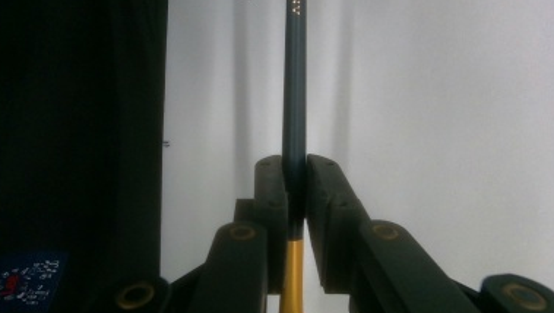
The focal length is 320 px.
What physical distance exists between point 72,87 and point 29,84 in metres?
0.02

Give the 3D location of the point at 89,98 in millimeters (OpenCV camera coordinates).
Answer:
(-106, -33, 176)

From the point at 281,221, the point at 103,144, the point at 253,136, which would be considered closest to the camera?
the point at 281,221

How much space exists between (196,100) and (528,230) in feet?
0.60

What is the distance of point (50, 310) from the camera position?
0.593 feet

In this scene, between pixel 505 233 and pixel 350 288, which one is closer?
pixel 350 288

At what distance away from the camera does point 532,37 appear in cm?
16.9

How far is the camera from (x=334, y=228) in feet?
0.24

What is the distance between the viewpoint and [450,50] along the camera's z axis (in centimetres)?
16.5

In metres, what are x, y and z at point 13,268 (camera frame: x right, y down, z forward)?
(-0.146, 0.062, 0.169)

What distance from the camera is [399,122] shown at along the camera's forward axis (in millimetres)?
163

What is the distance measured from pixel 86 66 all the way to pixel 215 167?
9.7 cm

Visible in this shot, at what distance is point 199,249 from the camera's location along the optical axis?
0.511 ft

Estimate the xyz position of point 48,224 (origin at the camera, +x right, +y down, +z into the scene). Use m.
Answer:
(-0.130, 0.039, 0.174)

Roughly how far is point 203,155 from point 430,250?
0.407 feet

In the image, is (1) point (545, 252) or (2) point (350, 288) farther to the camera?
(1) point (545, 252)

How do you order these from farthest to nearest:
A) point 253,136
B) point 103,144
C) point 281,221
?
point 103,144
point 253,136
point 281,221

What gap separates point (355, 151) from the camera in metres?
0.16

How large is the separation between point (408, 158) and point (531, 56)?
0.273 feet

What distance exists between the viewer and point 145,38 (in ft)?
0.53

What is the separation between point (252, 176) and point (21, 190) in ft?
0.41

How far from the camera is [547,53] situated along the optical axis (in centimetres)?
16.9

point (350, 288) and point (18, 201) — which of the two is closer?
point (350, 288)
